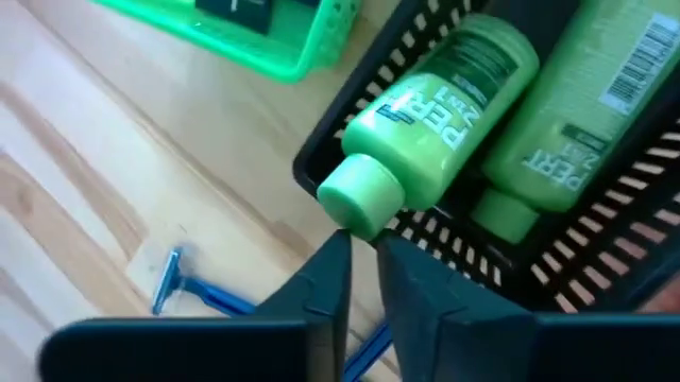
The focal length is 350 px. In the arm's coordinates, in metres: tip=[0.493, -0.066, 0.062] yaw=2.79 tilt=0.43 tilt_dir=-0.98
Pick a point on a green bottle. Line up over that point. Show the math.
Green bottle: at (446, 106)
Going straight down, the gripper lands at: (410, 213)
Offset right in the picture ≈ 0.020 m
Offset up in the picture ≈ 0.046 m
Picture right, in the arm's axes = (cos(yaw), sin(yaw)) = (cos(2.79), sin(2.79)) = (-0.939, 0.344)
Picture up, in the arm's axes = (-sin(yaw), cos(yaw)) = (-0.344, -0.939)
Move = offset right * picture right + offset up * picture up = 0.020 * (-0.939, 0.344) + 0.046 * (-0.344, -0.939) = (-0.035, -0.036) m
New position = tip + move = (0.493, -0.066) + (-0.035, -0.036) = (0.458, -0.102) m
Length of the move = sqrt((-0.035)^2 + (-0.036)^2) = 0.050 m
Lined up to begin with (within 0.02 m)? 0.050 >= 0.02, so no
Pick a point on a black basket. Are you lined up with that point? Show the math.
Black basket: at (351, 101)
Going straight down, the gripper lands at: (410, 213)
Offset right in the picture ≈ -0.013 m
Offset up in the picture ≈ 0.049 m
Picture right, in the arm's axes = (cos(yaw), sin(yaw)) = (cos(2.79), sin(2.79)) = (-0.939, 0.344)
Picture up, in the arm's axes = (-sin(yaw), cos(yaw)) = (-0.344, -0.939)
Move = offset right * picture right + offset up * picture up = -0.013 * (-0.939, 0.344) + 0.049 * (-0.344, -0.939) = (-0.005, -0.050) m
New position = tip + move = (0.493, -0.066) + (-0.005, -0.050) = (0.488, -0.116) m
Length of the move = sqrt((-0.005)^2 + (-0.050)^2) = 0.050 m
Lined up (within 0.02 m)? 0.050 >= 0.02, so no
